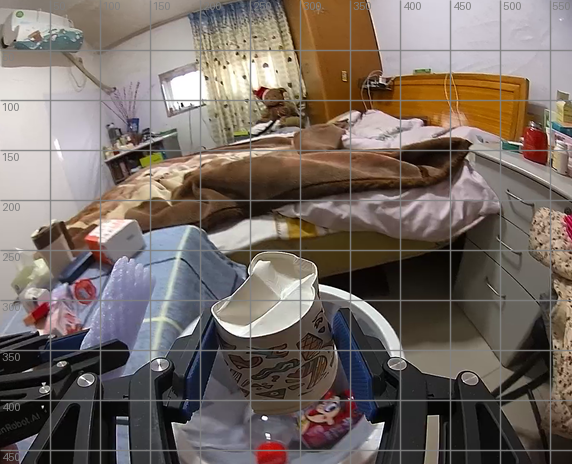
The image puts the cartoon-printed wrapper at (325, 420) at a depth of 23.8 cm.
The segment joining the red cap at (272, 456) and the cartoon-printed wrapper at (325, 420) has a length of 8.7 cm.
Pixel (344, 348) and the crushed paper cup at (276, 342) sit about 2.9 cm from each other.
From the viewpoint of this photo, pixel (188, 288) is 39.6 cm away.
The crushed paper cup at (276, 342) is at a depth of 9.0 cm.
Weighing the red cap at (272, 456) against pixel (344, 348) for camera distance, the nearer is pixel (344, 348).
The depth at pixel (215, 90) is 235.0 cm.
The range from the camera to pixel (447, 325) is 72.0 cm.
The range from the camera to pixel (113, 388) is 5.9 cm.
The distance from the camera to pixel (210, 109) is 243.0 cm.
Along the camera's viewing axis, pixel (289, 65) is 226.8 cm out.
